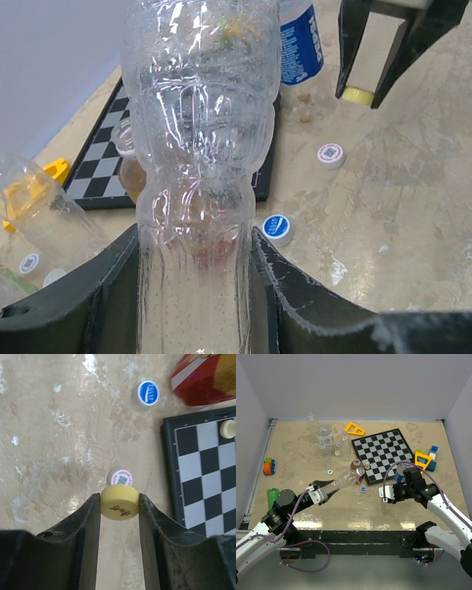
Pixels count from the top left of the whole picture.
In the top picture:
Question: Estimate depth: the point at (x=45, y=79). I need it in cm.
Answer: 68.7 centimetres

Question: At what distance from the camera does the point at (x=277, y=342) appear (cm)?
Answer: 6.3 centimetres

Question: What depth does the camera see the point at (x=162, y=0) at (cm)?
Answer: 11.3 centimetres

Question: Which has more distance from the camera: the point at (x=6, y=122) or the point at (x=284, y=42)?
Answer: the point at (x=6, y=122)

